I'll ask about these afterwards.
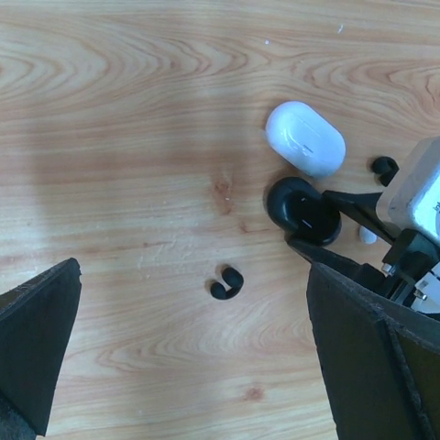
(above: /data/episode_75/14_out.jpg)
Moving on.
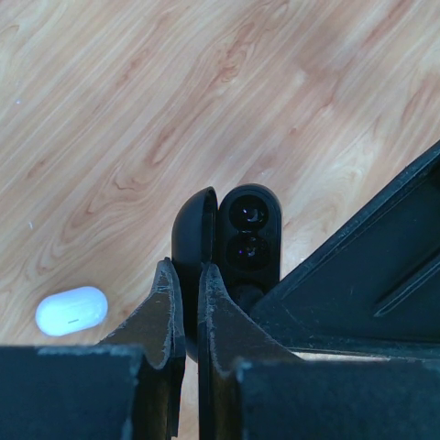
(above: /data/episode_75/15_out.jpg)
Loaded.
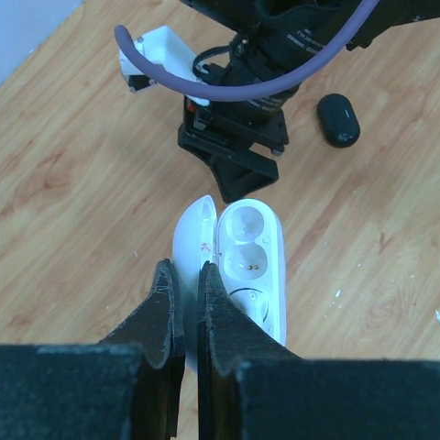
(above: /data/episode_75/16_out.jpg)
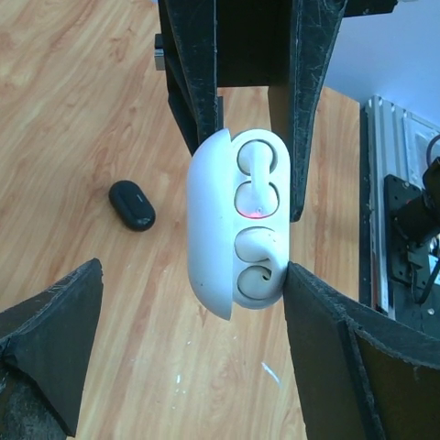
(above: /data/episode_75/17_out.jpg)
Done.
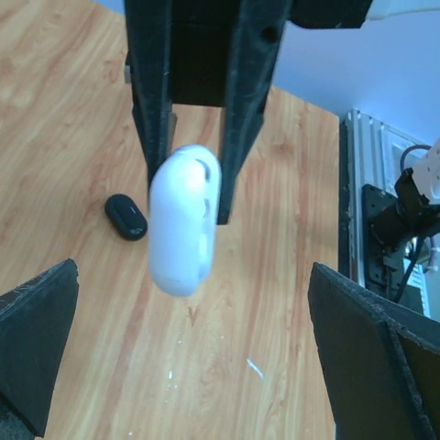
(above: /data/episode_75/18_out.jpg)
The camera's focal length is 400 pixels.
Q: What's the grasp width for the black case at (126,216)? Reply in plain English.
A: The real-world width of the black case at (126,216) is close to 38 mm.
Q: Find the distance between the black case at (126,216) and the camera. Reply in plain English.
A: In camera coordinates, the black case at (126,216) has a depth of 489 mm.
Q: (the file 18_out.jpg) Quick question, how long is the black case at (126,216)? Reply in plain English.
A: Along its longest axis, the black case at (126,216) measures 65 mm.
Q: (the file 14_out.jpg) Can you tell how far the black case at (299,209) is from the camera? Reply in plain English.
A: The picture puts the black case at (299,209) at a depth of 296 mm.
